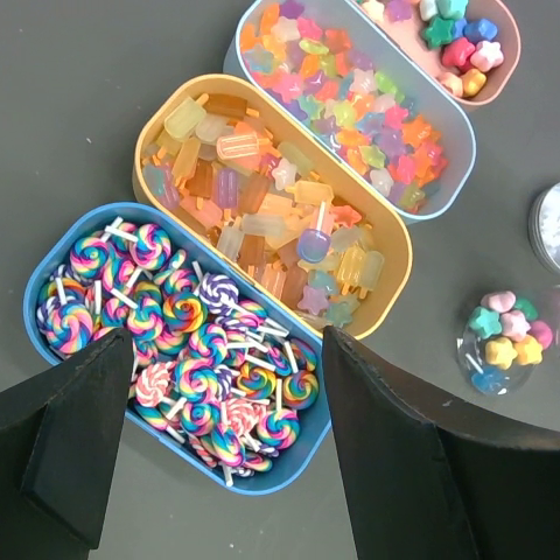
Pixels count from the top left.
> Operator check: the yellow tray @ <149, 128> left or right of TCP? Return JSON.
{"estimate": "left"}
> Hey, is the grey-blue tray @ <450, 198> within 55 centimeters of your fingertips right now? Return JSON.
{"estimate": true}
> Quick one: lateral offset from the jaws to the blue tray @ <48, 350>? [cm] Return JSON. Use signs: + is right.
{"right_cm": -9.5}
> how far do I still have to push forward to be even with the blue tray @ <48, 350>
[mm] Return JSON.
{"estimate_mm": 46}
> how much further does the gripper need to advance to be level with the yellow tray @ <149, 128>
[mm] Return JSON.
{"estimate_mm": 157}
